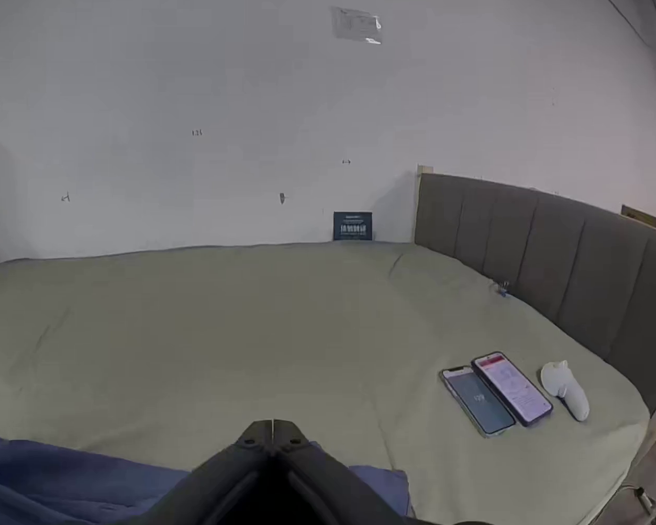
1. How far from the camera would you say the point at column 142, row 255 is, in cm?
Roughly 99.2 cm from the viewpoint.
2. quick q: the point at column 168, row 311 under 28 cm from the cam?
No.
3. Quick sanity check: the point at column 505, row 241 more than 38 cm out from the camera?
Yes.
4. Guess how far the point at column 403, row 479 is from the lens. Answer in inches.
10.8 in from the camera.
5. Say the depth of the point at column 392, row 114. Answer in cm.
About 121.5 cm.
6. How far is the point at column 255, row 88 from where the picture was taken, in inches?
Approximately 41.2 in.
